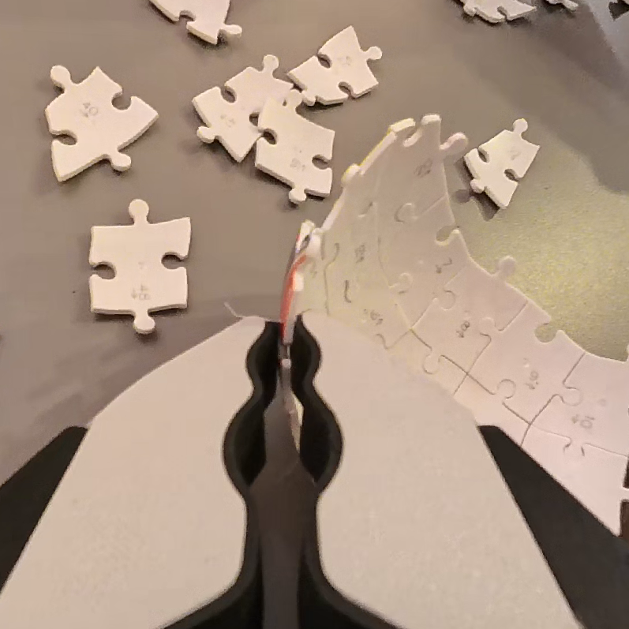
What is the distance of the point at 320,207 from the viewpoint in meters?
0.214

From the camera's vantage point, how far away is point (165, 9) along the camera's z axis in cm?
21.9

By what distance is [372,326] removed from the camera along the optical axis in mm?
185

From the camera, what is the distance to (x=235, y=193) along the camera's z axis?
203 mm

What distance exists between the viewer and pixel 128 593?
6.6cm
